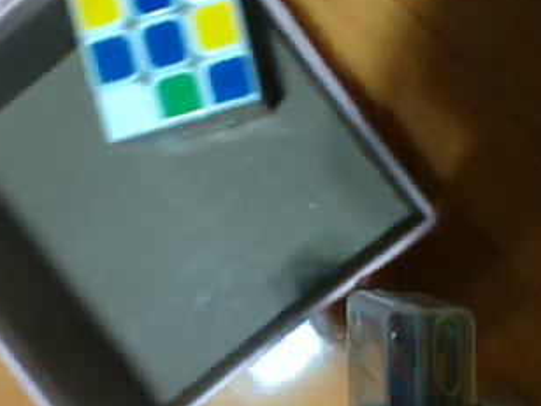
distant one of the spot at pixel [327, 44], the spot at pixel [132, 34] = The spot at pixel [327, 44]
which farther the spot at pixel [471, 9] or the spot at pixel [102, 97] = The spot at pixel [471, 9]
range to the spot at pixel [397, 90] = 0.329 metres
